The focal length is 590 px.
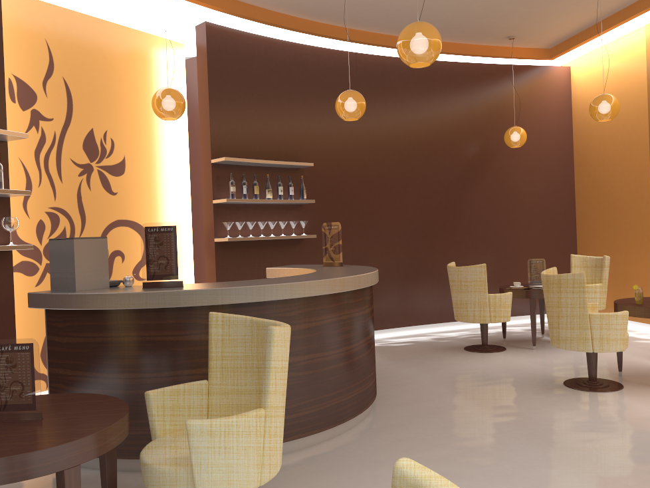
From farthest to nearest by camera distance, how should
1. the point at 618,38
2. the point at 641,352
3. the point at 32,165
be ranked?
the point at 618,38, the point at 641,352, the point at 32,165

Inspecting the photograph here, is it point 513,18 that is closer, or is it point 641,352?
point 641,352

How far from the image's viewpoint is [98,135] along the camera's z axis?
6226 millimetres

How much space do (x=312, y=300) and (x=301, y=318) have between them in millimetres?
142

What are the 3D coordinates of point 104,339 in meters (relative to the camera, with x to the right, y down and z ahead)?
(-1.34, 0.58, 3.58)

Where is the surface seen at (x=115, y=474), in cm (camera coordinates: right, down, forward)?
(-97, 107, 273)

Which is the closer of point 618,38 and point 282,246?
point 282,246

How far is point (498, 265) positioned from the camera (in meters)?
8.58

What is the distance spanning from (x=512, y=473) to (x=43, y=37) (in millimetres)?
5618

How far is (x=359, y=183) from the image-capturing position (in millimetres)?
7786

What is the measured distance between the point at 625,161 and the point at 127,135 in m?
6.31

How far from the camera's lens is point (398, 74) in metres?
8.06

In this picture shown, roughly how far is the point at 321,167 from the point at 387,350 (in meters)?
2.42

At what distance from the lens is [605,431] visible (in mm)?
3956

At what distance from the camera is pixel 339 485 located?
3.28 metres

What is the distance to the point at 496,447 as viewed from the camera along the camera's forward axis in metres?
3.76

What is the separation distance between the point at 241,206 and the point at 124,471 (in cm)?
365

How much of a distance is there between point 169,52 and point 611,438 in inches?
238

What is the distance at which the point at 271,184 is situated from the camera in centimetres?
705

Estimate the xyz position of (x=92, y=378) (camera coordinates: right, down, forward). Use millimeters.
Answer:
(-1423, 822, 3606)

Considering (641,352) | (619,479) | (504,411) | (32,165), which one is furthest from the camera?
(641,352)

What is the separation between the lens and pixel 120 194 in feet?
21.1

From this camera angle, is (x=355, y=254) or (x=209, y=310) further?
(x=355, y=254)
